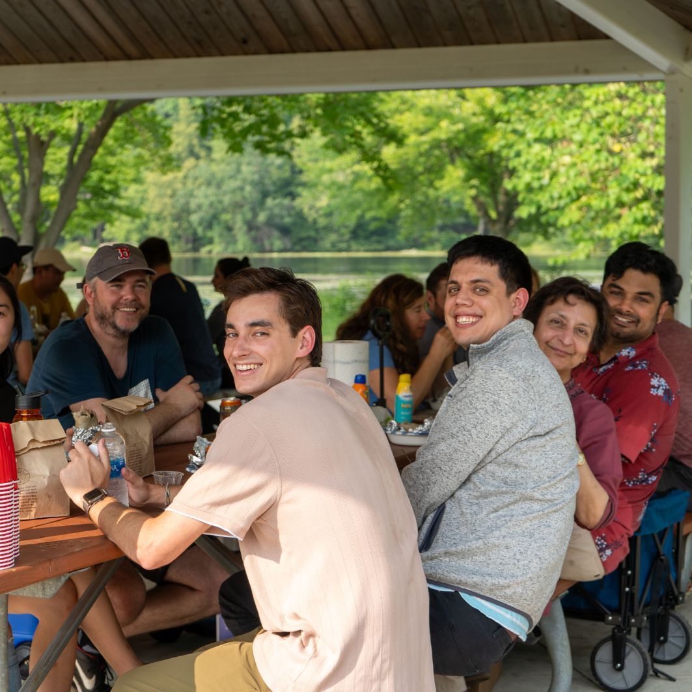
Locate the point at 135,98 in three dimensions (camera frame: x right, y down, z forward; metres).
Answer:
(-1.55, -1.82, 6.77)

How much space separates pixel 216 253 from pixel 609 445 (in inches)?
1338

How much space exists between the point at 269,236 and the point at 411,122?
13.4 meters

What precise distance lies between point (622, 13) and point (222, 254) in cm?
3188

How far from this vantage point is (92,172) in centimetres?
1630

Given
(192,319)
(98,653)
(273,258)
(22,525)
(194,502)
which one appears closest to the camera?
(194,502)

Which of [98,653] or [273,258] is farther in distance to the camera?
[273,258]

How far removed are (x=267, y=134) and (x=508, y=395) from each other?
11.3 m

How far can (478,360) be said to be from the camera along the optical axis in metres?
2.54

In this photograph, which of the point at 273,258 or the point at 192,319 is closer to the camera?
the point at 192,319

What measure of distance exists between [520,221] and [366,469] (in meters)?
23.3

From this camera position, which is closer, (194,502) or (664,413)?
(194,502)

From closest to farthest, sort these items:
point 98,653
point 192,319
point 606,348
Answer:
point 98,653 < point 606,348 < point 192,319

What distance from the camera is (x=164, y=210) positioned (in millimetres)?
36812

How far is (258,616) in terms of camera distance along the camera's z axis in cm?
265

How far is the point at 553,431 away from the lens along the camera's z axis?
7.72 ft

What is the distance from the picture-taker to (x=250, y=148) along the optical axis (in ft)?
125

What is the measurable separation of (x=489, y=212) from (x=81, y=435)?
74.0ft

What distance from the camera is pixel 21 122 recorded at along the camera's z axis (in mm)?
11594

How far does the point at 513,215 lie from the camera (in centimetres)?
2344

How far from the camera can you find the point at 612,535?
122 inches

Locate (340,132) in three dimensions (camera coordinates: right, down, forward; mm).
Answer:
(-90, -3287, 14164)

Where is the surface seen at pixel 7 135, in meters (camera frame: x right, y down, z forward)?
(-5.44, -3.39, 14.77)
